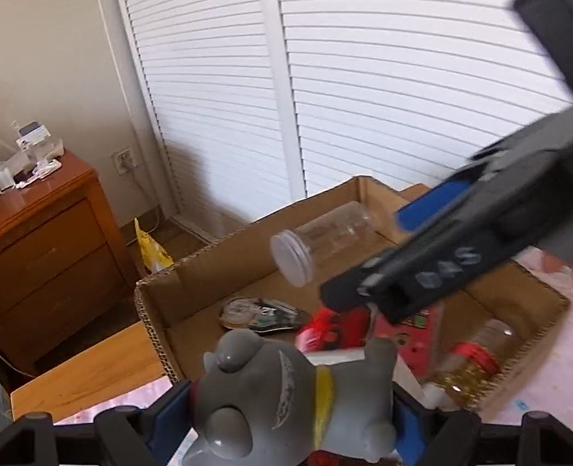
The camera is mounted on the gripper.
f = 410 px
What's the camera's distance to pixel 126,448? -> Roughly 72 millimetres
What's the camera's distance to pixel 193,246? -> Roughly 1454 millimetres
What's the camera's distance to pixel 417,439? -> Roughly 97 millimetres
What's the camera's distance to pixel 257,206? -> Roughly 1132 millimetres
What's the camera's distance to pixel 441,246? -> Roughly 132 millimetres
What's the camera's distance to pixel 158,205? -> Roughly 1570 millimetres
